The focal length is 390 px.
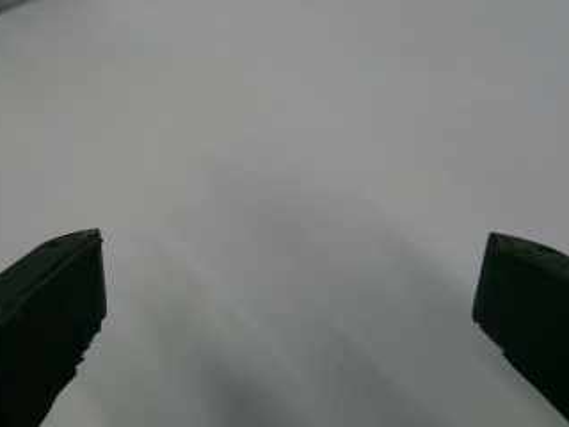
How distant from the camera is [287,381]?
0.405ft

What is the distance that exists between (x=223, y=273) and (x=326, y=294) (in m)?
0.04

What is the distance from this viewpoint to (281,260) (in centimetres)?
14.9

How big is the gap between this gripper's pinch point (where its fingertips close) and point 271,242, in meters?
0.04

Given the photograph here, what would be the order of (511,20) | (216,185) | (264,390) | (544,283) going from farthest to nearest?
(511,20) > (216,185) > (264,390) > (544,283)

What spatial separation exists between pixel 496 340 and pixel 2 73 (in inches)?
10.80

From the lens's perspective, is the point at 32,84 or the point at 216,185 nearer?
the point at 216,185

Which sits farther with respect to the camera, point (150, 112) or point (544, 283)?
point (150, 112)

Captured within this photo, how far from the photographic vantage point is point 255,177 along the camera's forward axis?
0.17m

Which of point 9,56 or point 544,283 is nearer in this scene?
point 544,283

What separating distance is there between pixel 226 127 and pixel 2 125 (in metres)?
0.12

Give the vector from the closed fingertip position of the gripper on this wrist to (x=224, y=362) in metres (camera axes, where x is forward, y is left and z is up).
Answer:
(0.013, 0.019, -0.042)

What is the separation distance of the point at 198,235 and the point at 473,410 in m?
0.11

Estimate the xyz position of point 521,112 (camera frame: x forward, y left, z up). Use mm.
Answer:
(200, -116, 49)

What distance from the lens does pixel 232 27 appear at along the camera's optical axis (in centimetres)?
24.6

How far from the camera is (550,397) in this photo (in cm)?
7.6

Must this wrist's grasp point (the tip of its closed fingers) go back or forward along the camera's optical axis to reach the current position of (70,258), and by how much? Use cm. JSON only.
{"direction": "back", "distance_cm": 4.0}

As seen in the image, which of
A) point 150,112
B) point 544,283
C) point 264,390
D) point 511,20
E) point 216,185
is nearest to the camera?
point 544,283

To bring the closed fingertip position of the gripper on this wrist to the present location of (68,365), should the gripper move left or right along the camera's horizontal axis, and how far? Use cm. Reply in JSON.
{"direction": "left", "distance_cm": 4.1}

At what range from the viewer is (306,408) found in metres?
0.12

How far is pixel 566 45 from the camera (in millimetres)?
234

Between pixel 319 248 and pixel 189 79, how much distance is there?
0.419 feet

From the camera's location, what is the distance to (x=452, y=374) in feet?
0.41

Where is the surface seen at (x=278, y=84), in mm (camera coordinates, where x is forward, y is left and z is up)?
(212, 4, 71)

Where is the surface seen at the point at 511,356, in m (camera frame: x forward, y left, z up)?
(0.085, -0.047, -0.030)

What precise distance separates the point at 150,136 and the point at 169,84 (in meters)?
0.04

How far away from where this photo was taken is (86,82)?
0.694ft
